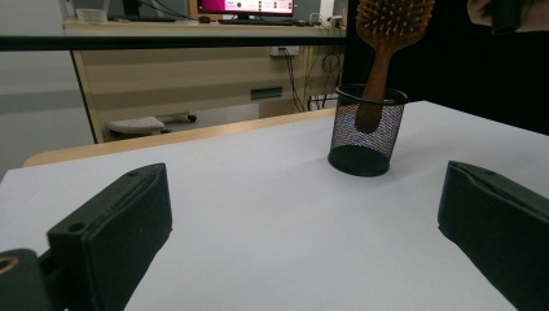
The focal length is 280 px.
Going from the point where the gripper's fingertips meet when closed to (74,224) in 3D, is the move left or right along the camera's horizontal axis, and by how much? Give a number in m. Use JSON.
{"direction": "left", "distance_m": 0.051}

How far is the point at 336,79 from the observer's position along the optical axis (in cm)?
186.8

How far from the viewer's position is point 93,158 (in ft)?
1.20

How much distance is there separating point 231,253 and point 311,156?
0.21m

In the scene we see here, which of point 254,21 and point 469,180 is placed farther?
point 254,21

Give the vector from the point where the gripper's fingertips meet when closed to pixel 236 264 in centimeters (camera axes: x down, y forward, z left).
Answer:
(7.9, 10.8, 4.0)

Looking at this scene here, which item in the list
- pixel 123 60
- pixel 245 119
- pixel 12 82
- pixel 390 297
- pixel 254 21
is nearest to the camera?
pixel 390 297

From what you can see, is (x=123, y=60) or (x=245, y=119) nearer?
(x=123, y=60)

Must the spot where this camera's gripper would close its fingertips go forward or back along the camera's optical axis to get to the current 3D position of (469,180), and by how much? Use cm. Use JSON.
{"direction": "back", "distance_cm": 3.6}

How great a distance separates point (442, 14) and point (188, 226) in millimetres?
1233

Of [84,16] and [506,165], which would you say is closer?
[506,165]

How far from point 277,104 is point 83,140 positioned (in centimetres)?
115.5

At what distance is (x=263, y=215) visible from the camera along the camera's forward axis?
278 millimetres

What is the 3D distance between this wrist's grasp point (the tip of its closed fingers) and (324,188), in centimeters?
22.0

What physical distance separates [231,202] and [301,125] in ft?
0.87

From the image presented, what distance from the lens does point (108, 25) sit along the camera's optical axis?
1.13 meters

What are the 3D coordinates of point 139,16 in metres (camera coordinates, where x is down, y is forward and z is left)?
(-0.750, 1.501, 0.731)

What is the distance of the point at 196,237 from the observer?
247 mm

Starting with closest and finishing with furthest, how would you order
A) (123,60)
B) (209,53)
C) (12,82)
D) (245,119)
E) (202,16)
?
(12,82)
(123,60)
(209,53)
(202,16)
(245,119)

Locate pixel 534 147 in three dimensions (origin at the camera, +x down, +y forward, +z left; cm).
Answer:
(-1.4, 46.0, -42.7)

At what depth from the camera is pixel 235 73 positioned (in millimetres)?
1524

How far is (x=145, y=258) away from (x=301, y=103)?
1793 millimetres

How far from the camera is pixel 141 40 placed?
96.3 cm

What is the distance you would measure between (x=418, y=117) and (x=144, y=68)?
3.902 feet

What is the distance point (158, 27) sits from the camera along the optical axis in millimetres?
1214

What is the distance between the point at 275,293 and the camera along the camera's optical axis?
199 mm

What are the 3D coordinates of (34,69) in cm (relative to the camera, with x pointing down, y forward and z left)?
(-32.9, 106.2, 91.7)
